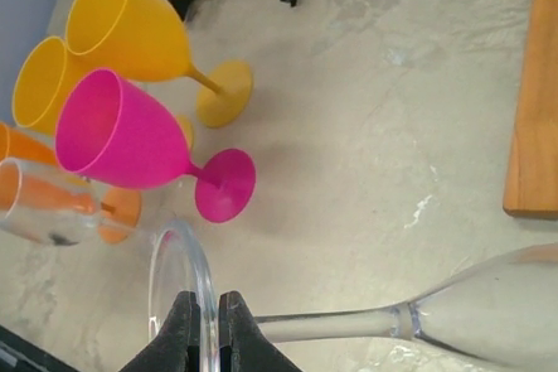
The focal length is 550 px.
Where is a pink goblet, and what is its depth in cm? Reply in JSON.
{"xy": [119, 135], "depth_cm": 39.0}
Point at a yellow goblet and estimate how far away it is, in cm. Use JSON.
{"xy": [126, 34], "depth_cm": 43.1}
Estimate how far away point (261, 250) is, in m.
0.488
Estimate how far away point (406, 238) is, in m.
0.404
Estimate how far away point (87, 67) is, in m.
0.458
